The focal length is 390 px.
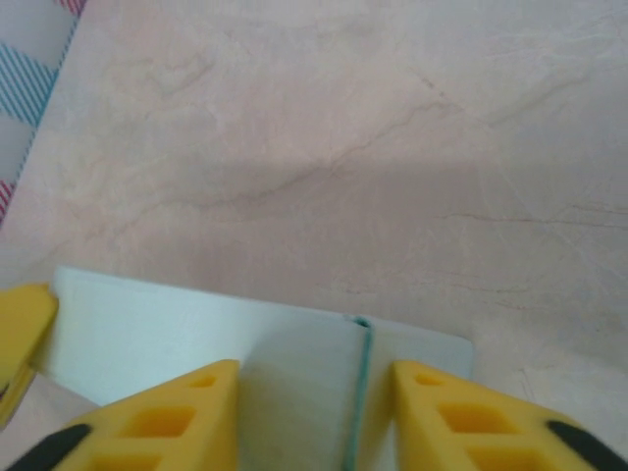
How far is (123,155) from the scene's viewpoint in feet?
1.180

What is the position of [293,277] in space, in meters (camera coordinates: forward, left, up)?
(0.219, 0.009, -0.023)

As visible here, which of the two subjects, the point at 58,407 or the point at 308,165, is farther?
the point at 58,407

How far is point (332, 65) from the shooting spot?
241 millimetres

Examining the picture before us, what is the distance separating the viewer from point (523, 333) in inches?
5.96

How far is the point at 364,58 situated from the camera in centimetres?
22.7

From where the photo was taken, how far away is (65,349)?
14.2 cm

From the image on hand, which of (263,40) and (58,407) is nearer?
(263,40)

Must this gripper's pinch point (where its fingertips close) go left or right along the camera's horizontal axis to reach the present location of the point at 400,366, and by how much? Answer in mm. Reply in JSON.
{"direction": "right", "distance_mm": 19}

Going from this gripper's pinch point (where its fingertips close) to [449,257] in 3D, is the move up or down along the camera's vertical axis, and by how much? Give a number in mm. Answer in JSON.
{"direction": "up", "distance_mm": 26}

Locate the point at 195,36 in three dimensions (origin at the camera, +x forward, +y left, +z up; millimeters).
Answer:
(337, 100, 176)

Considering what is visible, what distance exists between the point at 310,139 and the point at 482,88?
0.098m

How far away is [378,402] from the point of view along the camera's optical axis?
0.271 feet

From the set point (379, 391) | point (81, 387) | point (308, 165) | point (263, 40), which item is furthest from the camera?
point (263, 40)

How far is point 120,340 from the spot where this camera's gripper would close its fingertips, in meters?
0.071

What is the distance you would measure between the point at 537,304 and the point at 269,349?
117 millimetres

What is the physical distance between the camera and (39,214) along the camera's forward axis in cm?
43.4

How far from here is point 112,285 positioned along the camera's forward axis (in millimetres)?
134

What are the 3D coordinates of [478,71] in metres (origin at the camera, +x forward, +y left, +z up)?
(0.187, -0.082, 0.081)

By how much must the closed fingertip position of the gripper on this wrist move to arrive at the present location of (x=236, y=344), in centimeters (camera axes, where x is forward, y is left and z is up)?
(0.3, 2.0, 0.8)

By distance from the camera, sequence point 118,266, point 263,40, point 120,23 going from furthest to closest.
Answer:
point 120,23 → point 118,266 → point 263,40

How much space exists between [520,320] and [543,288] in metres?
0.015

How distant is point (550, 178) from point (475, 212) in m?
0.032

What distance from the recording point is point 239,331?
0.316 feet

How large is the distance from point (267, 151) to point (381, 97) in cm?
8.1

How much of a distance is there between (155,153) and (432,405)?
31.9cm
